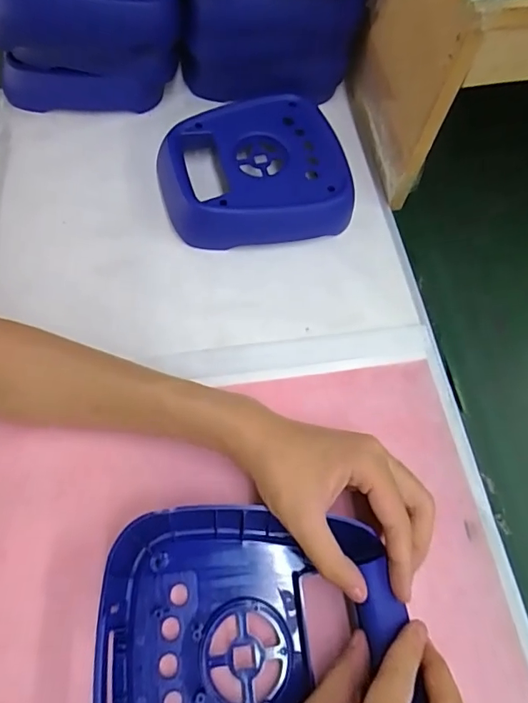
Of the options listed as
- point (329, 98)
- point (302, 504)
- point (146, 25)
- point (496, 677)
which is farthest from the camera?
point (329, 98)

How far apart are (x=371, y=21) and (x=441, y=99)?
161 millimetres

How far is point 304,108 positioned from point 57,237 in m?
0.274

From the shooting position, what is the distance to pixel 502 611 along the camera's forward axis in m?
0.347

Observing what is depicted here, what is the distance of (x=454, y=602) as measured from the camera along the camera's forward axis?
1.175 ft

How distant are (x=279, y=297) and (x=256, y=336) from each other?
0.042 m

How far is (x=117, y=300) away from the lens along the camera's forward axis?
0.396 metres

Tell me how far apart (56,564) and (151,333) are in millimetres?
171

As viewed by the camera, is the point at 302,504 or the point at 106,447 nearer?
the point at 302,504

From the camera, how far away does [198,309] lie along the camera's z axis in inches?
15.96

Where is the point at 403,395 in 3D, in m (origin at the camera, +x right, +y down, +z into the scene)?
(0.109, 0.031, 0.393)

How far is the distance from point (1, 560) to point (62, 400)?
11.2 centimetres

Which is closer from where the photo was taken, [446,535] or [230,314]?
[446,535]

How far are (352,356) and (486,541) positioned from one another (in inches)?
6.03

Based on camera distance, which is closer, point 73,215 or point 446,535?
point 446,535

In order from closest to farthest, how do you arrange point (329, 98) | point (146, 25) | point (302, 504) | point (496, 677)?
point (302, 504), point (496, 677), point (146, 25), point (329, 98)

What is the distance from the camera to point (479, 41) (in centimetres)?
28.4

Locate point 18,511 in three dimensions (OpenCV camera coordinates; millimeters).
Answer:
(-173, 108, 347)

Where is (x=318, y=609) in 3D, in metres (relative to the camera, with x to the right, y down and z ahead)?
(0.033, 0.161, 0.340)

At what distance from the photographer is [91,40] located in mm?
401

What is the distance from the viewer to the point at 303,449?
12.32 inches

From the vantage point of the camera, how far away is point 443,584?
0.362 metres

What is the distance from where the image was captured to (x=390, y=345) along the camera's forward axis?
0.406m
